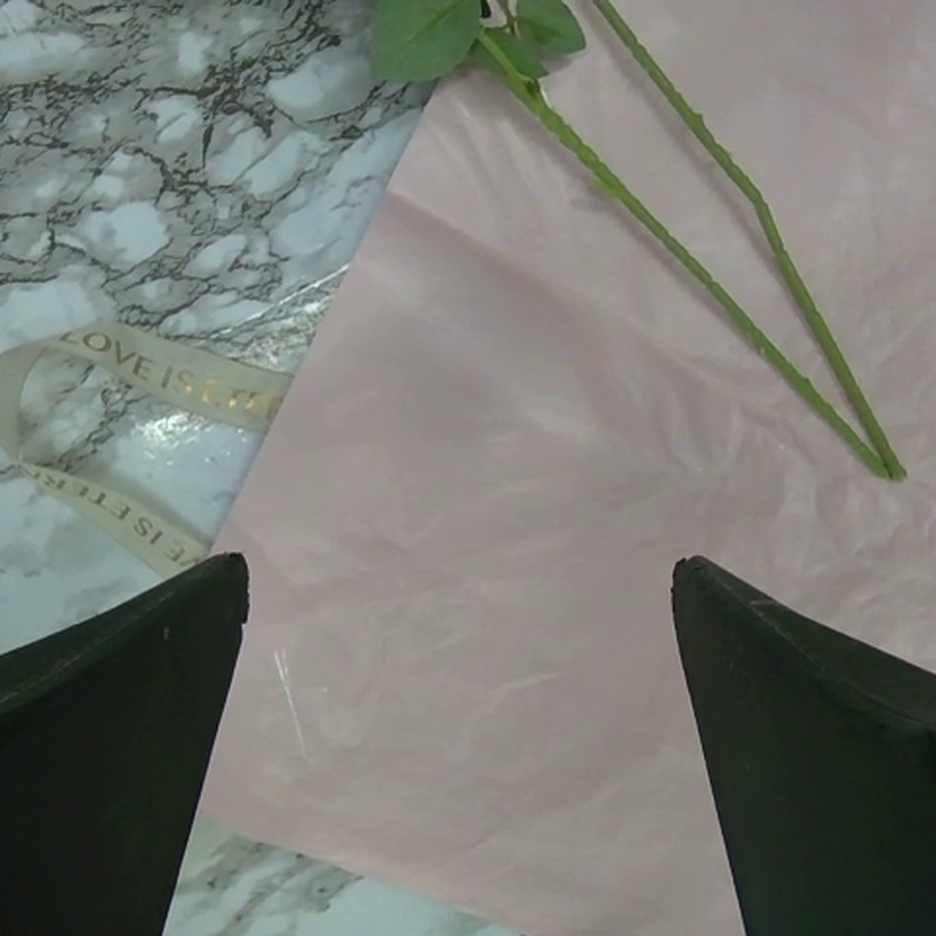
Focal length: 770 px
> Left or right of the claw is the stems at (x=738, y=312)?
The answer is right.
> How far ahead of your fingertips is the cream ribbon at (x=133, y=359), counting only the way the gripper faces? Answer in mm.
Still 141 mm.
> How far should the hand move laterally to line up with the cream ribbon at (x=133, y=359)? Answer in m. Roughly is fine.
Roughly 0.13 m left for the cream ribbon at (x=133, y=359).
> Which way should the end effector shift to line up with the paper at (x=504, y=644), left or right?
Going by the photo, right.
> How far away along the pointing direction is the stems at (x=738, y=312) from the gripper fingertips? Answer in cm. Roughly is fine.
Around 18 cm to go.
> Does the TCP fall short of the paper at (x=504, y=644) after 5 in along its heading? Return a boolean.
false
